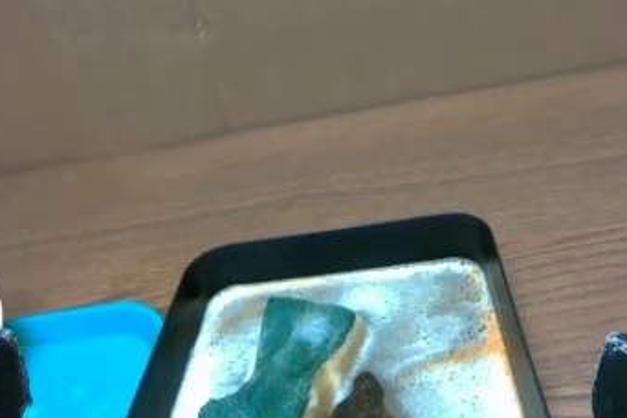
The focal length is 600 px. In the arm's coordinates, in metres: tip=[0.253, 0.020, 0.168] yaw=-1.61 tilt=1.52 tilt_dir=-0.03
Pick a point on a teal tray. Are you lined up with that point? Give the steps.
Teal tray: at (85, 343)
Where the gripper would land if lowered vertically: below the picture
Error right in the picture ≈ -0.193 m
Error up in the picture ≈ 0.216 m
Picture right, in the arm's axes = (cos(yaw), sin(yaw)) = (cos(-1.61), sin(-1.61)) = (-0.039, -0.999)
Picture up, in the arm's axes = (-sin(yaw), cos(yaw)) = (0.999, -0.039)
Move = error right × picture right + error up × picture up = -0.193 × (-0.039, -0.999) + 0.216 × (0.999, -0.039) = (0.223, 0.184) m
Goal = tip + move = (0.253, 0.020) + (0.223, 0.184) = (0.476, 0.204) m
Length of the move = √(0.223² + 0.184²) = 0.289 m
Lined up (within 0.02 m)? 0.289 ≥ 0.02, so no
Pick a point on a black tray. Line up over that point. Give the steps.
Black tray: at (395, 242)
Where the gripper would land if lowered vertically: below the picture
Error right in the picture ≈ 0.018 m
Error up in the picture ≈ 0.232 m
Picture right, in the arm's axes = (cos(yaw), sin(yaw)) = (cos(-1.61), sin(-1.61)) = (-0.039, -0.999)
Picture up, in the arm's axes = (-sin(yaw), cos(yaw)) = (0.999, -0.039)
Move = error right × picture right + error up × picture up = 0.018 × (-0.039, -0.999) + 0.232 × (0.999, -0.039) = (0.231, -0.027) m
Goal = tip + move = (0.253, 0.020) + (0.231, -0.027) = (0.484, -0.007) m
Length of the move = √(0.231² + (-0.027)²) = 0.233 m
Lined up to begin with (within 0.02 m)? 0.233 ≥ 0.02, so no
